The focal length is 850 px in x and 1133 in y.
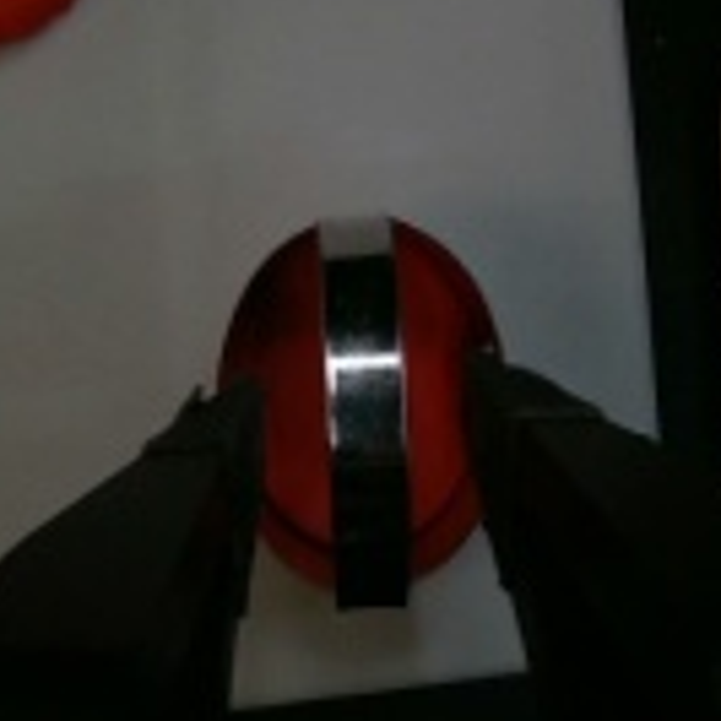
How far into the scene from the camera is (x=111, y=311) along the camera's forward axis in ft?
0.618

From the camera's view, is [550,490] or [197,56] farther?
[197,56]

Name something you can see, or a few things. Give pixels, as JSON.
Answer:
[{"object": "cutter", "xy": [382, 425]}]

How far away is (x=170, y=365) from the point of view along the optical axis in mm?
189

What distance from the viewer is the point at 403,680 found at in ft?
0.628

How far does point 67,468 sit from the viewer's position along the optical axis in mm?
189

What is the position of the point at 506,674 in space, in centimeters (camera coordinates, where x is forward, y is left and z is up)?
(19.3, -3.2, -5.2)

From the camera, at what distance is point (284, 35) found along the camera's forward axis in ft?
0.623

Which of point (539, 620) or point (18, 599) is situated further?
point (539, 620)

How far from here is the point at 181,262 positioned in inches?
7.45

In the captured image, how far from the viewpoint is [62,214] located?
0.188 metres

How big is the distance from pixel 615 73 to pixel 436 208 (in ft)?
0.154

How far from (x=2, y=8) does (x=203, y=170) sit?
0.169 ft

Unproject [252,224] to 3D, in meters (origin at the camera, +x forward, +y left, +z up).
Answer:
(0.190, 0.024, 0.023)

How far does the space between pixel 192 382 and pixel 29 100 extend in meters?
0.061

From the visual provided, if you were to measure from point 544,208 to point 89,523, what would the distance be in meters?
0.127

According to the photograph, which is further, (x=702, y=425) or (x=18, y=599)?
(x=702, y=425)

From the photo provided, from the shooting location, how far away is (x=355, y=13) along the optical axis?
0.190 m
